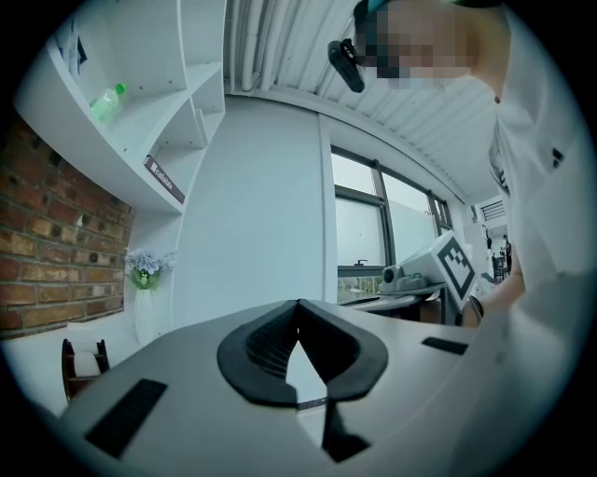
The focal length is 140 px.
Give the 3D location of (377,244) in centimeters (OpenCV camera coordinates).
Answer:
(92.7, 12.4, 146.2)

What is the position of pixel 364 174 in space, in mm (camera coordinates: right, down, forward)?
(929, -800, 1711)

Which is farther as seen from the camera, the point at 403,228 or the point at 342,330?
the point at 403,228

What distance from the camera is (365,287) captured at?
4.492 ft

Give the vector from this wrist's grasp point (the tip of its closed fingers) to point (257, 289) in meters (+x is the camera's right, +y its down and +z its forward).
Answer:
(-0.222, 0.264, 0.644)

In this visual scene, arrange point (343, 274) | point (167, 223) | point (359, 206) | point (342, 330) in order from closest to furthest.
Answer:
point (342, 330) → point (167, 223) → point (343, 274) → point (359, 206)

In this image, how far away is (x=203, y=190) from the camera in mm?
783

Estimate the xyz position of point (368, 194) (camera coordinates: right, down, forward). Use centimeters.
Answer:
(87.8, -47.3, 154.0)

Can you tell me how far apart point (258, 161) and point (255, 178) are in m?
0.15

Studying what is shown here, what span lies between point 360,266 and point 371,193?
0.98m

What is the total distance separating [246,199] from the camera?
849 mm

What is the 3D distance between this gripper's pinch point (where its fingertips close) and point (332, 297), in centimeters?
87.5

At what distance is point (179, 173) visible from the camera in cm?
46.3

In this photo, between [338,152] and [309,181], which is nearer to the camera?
[309,181]

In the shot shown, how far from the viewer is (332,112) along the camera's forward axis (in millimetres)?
1238

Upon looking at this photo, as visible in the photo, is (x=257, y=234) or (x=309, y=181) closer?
(x=257, y=234)

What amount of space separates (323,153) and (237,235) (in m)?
1.00

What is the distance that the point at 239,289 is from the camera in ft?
2.37

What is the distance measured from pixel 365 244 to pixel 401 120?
1762mm

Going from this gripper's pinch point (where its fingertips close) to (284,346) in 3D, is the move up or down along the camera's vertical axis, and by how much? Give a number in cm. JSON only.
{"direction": "down", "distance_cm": 3.0}

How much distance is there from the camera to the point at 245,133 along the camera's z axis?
3.166 ft

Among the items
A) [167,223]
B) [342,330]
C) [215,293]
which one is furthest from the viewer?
[215,293]

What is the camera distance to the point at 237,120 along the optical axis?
97.9cm

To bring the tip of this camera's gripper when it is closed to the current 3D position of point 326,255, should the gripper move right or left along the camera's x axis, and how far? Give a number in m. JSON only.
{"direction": "right", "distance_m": 0.196}

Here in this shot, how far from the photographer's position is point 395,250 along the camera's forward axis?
5.026 feet

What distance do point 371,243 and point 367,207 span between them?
1.411 ft

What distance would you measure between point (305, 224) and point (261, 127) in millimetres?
932
